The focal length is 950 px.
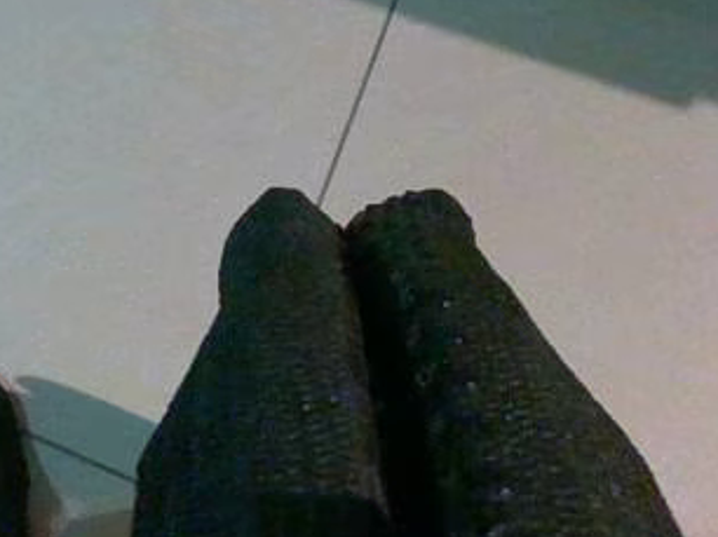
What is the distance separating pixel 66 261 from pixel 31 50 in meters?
0.153

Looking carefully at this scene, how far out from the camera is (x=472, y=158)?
2.020 ft

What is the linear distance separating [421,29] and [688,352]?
26.5 cm

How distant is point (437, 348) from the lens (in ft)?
0.228

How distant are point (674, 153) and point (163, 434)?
0.588 meters

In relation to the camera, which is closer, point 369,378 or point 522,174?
point 369,378

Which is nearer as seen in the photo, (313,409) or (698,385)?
(313,409)

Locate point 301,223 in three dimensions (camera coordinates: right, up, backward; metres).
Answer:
(-0.005, 0.004, -0.083)

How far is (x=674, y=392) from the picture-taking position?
2.010 ft

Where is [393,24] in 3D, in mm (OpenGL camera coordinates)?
(22, 163, -620)

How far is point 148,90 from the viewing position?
633 mm

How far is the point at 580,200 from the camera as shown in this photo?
612 millimetres

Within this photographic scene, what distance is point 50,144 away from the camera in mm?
637

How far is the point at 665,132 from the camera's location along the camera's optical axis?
60.8cm

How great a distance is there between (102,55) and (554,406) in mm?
623

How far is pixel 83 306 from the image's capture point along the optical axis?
63.1cm

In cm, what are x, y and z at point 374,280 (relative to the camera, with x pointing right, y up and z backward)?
(0.1, -0.1, -8.1)

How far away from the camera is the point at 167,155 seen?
24.81 inches

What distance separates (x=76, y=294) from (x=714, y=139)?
16.82 inches

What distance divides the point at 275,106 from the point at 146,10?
11.6cm
